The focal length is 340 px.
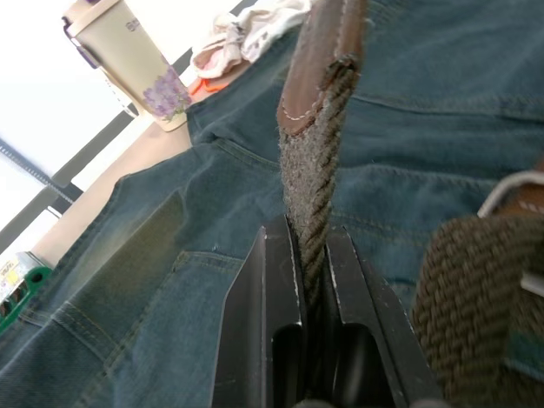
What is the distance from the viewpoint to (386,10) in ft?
1.030

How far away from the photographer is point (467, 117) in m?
0.195

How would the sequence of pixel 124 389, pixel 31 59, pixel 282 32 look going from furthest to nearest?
pixel 31 59 → pixel 282 32 → pixel 124 389

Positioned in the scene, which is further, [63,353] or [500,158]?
[63,353]

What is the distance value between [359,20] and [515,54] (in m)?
0.202

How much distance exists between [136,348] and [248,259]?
0.622ft

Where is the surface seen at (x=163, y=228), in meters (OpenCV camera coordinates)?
(-0.090, 0.020, 0.282)

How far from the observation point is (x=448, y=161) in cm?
17.9

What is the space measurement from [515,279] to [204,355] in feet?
0.510

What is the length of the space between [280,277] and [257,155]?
231mm

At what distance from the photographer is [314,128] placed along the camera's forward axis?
0.071 metres

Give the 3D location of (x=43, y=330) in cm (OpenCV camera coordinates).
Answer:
(-16.1, 8.9, 23.6)

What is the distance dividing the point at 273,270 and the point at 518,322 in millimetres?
96

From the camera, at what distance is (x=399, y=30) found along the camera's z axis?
300mm

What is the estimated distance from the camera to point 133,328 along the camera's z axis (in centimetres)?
23.4

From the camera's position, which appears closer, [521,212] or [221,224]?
[521,212]

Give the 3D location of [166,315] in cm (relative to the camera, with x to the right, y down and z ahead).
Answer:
(-7.1, 7.5, 22.8)

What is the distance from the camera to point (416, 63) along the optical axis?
0.265 m

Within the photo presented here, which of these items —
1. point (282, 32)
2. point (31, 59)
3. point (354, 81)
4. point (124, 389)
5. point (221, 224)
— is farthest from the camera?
point (31, 59)

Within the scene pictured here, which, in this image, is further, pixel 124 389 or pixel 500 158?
pixel 124 389

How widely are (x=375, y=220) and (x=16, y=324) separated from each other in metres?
0.356

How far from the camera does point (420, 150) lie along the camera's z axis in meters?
0.195

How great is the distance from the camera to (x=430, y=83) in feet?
0.791
